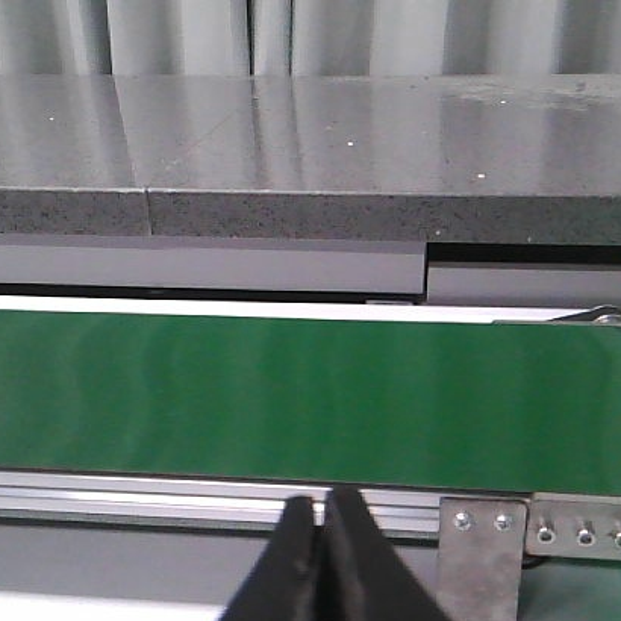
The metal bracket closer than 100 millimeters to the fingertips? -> no
